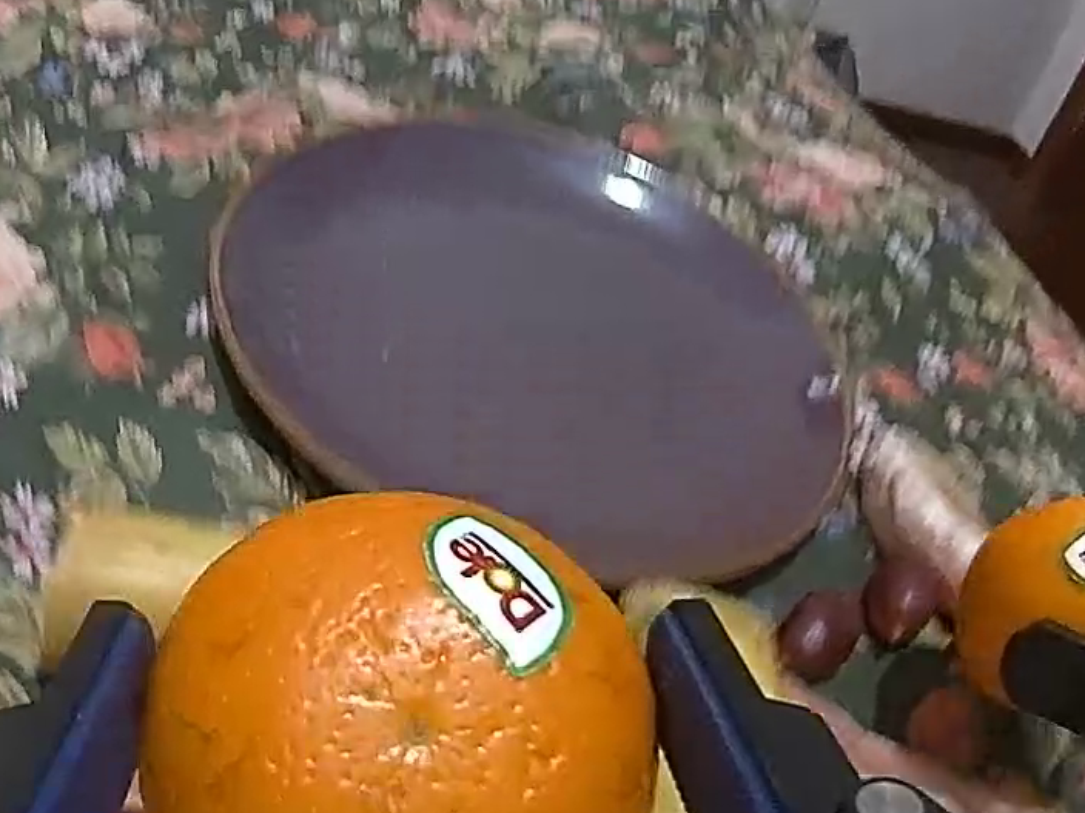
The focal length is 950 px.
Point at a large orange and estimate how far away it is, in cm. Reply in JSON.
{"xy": [398, 747], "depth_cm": 8.9}
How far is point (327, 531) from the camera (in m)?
0.11
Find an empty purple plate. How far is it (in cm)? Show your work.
Pixel: (529, 339)
Endpoints: (219, 222), (855, 458)
Apparent span = √((855 - 219)² + (458 - 222)²) = 678 px
Real span ≈ 19.6 cm
Distance = focal length × real span / apparent span = 950 × 19.6 / 678 = 27.5 cm
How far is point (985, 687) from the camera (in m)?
0.17
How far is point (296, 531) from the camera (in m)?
0.11
